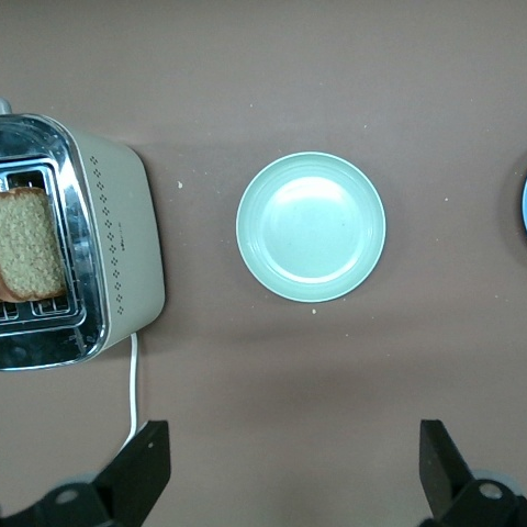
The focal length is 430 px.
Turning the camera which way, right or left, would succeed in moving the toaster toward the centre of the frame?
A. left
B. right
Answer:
A.
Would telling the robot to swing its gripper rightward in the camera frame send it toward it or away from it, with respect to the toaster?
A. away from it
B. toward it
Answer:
A.
